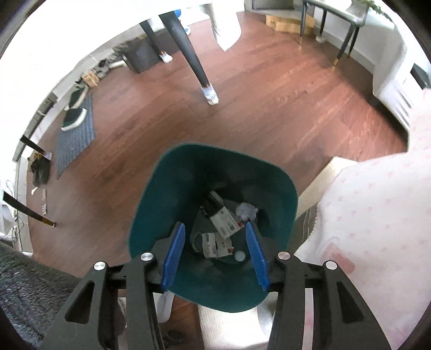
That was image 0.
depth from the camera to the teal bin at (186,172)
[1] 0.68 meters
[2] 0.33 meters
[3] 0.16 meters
2

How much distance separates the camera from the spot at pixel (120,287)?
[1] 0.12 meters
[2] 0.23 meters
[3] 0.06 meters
3

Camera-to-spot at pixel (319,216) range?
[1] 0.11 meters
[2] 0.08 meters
1

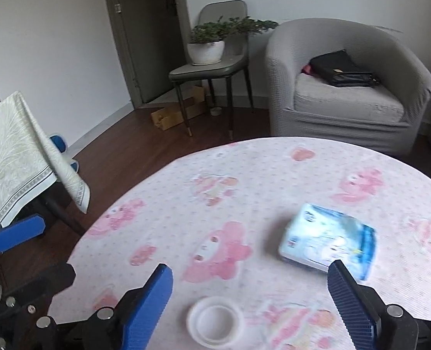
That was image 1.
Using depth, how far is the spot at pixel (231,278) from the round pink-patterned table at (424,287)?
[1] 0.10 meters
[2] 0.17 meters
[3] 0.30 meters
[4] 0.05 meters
2

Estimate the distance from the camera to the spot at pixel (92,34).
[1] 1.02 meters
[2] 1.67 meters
2

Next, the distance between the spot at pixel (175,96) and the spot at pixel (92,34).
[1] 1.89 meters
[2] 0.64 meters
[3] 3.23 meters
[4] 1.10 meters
4

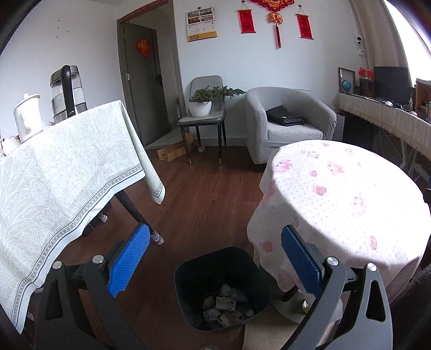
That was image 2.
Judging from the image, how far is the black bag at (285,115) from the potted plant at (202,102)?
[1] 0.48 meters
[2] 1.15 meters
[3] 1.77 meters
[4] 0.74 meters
4

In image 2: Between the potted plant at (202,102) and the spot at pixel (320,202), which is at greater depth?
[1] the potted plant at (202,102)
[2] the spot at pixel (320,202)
1

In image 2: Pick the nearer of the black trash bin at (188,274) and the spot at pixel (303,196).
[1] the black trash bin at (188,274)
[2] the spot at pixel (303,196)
2

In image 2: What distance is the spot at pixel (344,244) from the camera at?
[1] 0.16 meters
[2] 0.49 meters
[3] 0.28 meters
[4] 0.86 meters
1

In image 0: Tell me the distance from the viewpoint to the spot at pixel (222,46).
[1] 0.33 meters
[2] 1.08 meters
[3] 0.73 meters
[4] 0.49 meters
1

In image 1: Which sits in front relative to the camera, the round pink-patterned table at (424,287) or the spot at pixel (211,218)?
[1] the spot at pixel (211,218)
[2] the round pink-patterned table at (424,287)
2

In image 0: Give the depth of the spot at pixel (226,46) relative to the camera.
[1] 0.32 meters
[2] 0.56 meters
1

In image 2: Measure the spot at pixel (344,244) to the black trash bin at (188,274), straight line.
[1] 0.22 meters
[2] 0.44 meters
2

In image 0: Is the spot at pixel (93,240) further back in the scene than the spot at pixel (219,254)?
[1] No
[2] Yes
2

